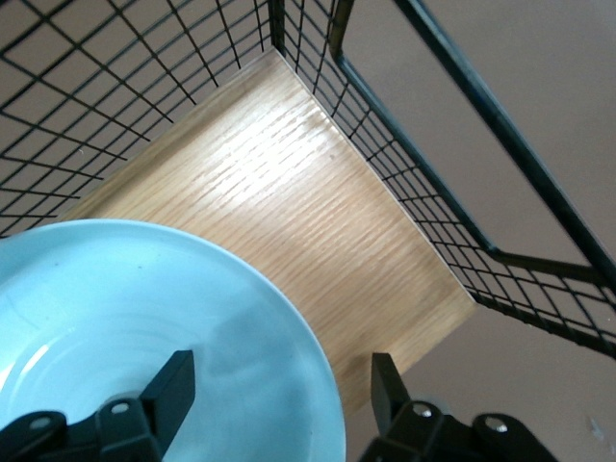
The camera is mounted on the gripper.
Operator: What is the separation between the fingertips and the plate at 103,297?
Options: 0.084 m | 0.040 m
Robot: 0.084 m
